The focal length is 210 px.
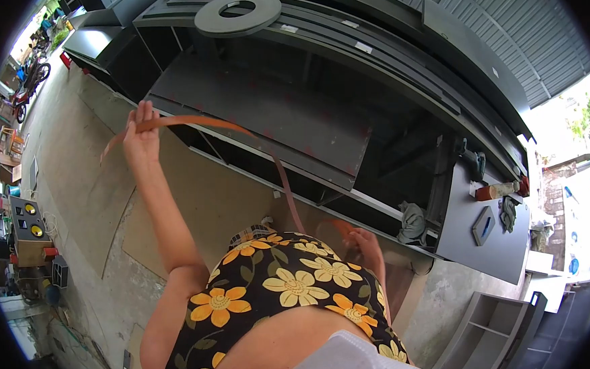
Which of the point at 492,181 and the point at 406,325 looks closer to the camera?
the point at 492,181

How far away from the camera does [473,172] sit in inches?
23.21

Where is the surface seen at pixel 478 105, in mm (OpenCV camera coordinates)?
(778, -340, 579)

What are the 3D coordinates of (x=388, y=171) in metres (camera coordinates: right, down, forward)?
(0.636, -0.090, 1.316)

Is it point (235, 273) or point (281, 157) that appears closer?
point (235, 273)

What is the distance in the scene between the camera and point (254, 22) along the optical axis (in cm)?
53.6

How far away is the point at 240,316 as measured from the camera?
0.180 meters

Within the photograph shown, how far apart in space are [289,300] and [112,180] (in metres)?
1.669

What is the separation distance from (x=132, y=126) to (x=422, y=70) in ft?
2.969

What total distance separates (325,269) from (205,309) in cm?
17.5

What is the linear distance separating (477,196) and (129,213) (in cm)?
203.6

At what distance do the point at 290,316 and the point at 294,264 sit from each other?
0.282 feet

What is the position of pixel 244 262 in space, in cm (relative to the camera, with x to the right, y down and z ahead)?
(-6.9, 10.4, 26.2)

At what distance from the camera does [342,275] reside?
0.915 feet

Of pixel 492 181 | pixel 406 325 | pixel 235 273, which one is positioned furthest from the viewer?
pixel 406 325

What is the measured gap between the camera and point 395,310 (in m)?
1.156

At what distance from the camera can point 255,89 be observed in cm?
79.2

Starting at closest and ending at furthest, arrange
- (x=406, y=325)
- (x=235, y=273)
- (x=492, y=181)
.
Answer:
(x=235, y=273) → (x=492, y=181) → (x=406, y=325)

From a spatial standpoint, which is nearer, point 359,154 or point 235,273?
point 235,273

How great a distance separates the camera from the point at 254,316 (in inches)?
7.14

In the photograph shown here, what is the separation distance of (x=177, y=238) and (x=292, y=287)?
230mm

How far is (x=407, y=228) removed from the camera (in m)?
0.704

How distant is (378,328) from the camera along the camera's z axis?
207mm
